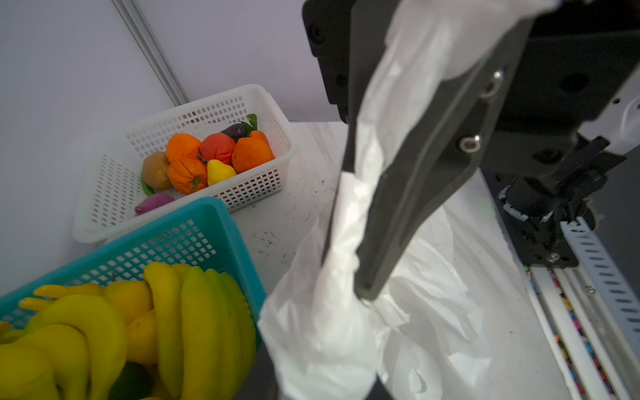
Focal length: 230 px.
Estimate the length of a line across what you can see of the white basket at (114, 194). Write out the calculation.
Actual size ~ 35.0 cm
Edge pixels: (77, 198), (290, 132)
Size in the image = sqrt((290 - 77)**2 + (198 - 132)**2) = 223 px
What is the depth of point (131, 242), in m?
0.300
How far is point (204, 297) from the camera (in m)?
0.251
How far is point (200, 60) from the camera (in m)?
0.562
